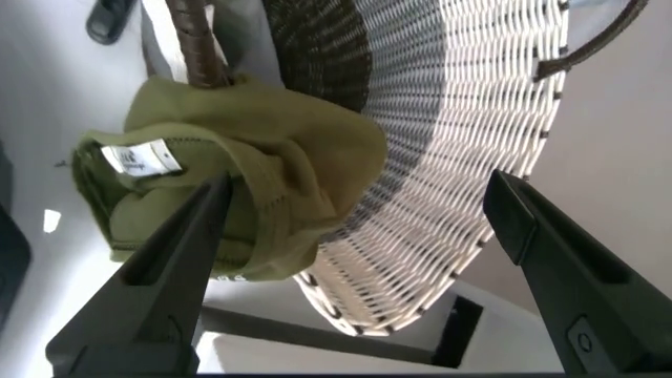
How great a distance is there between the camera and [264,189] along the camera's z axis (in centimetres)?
13.3

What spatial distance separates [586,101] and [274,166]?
36.43 inches

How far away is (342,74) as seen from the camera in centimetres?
53.8

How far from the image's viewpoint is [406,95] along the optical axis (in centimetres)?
46.9

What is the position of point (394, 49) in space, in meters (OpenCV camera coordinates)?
(0.082, -0.196, 0.481)

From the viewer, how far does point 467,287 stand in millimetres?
893

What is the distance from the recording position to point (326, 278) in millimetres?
333

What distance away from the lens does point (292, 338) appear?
29.12 inches

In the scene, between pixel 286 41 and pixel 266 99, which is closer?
pixel 266 99

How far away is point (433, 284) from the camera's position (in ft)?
1.048

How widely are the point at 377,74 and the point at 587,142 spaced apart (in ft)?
1.860

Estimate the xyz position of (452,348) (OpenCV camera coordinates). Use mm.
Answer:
(329, 455, 969)

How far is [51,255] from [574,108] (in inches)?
42.81

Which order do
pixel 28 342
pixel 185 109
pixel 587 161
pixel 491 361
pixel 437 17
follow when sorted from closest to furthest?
1. pixel 185 109
2. pixel 437 17
3. pixel 28 342
4. pixel 587 161
5. pixel 491 361

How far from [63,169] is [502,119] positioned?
23.20 inches

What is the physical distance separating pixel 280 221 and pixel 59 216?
53.4 cm

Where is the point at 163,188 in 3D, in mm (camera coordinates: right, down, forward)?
(-81, 0, 158)

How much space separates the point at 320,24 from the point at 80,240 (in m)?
0.500

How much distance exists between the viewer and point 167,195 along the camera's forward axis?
0.513 feet

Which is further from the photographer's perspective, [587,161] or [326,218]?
[587,161]

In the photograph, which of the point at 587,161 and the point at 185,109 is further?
the point at 587,161

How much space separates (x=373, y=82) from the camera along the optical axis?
521mm

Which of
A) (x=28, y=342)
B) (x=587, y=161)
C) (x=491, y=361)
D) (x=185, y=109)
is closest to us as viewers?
(x=185, y=109)
